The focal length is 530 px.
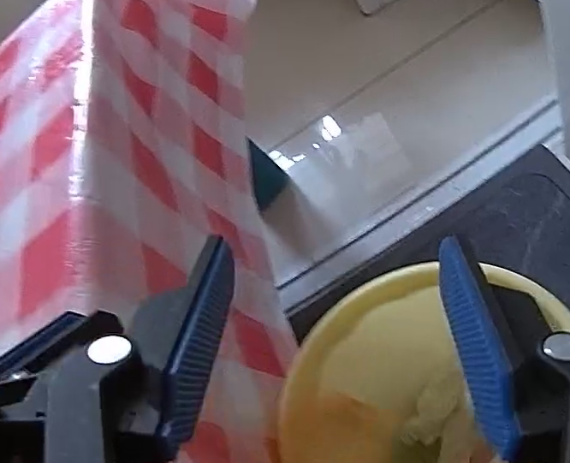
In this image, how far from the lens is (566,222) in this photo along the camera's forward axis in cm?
57.1

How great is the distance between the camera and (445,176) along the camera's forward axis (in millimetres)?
697

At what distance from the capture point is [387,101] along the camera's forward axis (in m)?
0.802

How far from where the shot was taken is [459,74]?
750mm

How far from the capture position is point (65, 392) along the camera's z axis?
0.071m

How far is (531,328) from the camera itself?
3.33 inches

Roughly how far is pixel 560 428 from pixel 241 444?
0.269 meters

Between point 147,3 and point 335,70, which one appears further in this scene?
point 335,70

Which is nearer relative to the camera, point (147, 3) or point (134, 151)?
point (134, 151)

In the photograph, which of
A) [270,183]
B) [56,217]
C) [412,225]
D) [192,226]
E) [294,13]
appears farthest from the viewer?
[294,13]

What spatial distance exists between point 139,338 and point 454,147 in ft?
2.250

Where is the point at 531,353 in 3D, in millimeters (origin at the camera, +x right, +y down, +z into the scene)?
(39, 21, 78)

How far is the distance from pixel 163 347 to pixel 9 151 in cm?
38.6

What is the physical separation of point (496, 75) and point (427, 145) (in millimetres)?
153

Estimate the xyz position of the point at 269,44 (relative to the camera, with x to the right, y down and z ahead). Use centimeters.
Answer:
(-3.6, -37.4, 101.5)

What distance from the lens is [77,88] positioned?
378mm

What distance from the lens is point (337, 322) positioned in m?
0.392

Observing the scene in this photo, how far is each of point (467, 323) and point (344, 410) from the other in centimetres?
34.5

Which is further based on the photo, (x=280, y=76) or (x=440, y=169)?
(x=280, y=76)

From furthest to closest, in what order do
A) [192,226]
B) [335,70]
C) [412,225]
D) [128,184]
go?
[335,70] > [412,225] > [192,226] > [128,184]

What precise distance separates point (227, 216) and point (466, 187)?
13.62 inches

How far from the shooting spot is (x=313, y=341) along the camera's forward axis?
15.18 inches

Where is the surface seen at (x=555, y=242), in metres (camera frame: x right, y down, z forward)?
(0.317, 0.025, 0.569)
